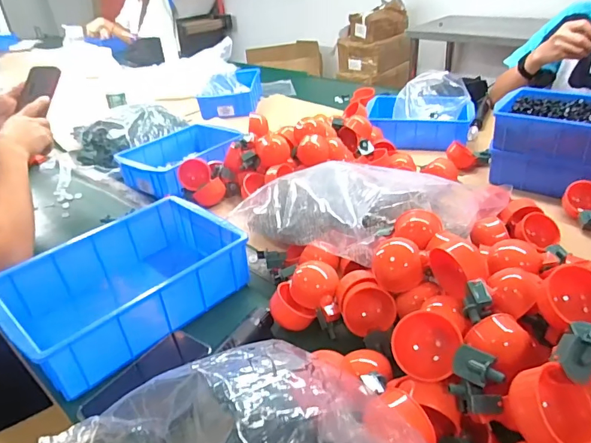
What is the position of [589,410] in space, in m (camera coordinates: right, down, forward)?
(0.231, 0.149, 0.341)

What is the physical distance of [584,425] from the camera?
0.343m

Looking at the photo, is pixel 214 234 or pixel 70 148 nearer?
pixel 214 234

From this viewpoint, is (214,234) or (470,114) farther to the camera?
(470,114)

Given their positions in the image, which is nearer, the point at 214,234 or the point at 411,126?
the point at 214,234

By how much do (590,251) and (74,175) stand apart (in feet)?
3.473

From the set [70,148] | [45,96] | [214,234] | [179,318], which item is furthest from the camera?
[70,148]

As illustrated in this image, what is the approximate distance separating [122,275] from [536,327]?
0.595 metres

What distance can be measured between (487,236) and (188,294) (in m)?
0.444

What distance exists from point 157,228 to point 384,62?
6.946 ft

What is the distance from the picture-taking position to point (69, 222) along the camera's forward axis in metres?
0.910

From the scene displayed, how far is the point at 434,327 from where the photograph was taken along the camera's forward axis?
16.55 inches

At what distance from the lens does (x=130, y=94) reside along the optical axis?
147.4 cm

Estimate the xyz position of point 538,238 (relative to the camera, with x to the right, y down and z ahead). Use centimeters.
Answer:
(39.0, 2.7, 70.2)

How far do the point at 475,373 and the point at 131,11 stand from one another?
107.16 inches

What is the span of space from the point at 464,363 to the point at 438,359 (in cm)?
3.2

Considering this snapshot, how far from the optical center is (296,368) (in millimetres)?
346

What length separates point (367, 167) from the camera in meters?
0.740

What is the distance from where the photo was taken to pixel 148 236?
75.1 cm

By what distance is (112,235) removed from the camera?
0.705m

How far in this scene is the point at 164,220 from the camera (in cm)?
76.2

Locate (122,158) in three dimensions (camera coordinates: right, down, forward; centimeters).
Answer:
(-36.4, -13.2, 96.5)

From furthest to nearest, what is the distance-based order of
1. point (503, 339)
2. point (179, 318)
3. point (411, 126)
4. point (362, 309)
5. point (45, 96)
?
1. point (411, 126)
2. point (45, 96)
3. point (179, 318)
4. point (362, 309)
5. point (503, 339)
